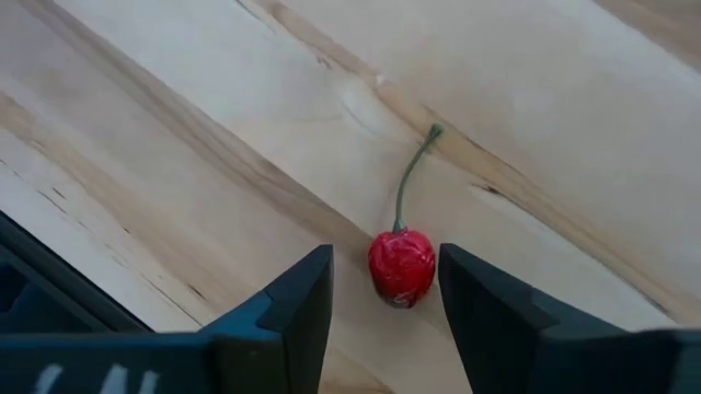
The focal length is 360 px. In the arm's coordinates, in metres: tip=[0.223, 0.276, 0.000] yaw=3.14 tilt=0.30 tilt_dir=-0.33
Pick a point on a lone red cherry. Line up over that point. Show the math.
Lone red cherry: at (402, 268)
Where the gripper would land: (389, 260)
Offset right in the picture ~ 0.004 m
Offset up in the picture ~ -0.001 m
Picture right, in the arm's axes = (cos(yaw), sin(yaw)) = (cos(3.14), sin(3.14)) = (-1.000, 0.002)
Picture up, in the arm's axes = (-sin(yaw), cos(yaw)) = (-0.002, -1.000)
Move = offset right * picture right + offset up * picture up = 0.004 * (-1.000, 0.002) + (-0.001) * (-0.002, -1.000) = (-0.004, 0.001) m
Target = tip + move = (0.223, 0.276) + (-0.004, 0.001) = (0.219, 0.277) m
Distance to move = sqrt((-0.004)**2 + 0.001**2) = 0.004 m
Lined up before the move (within 0.02 m)? 0.004 < 0.02, so yes
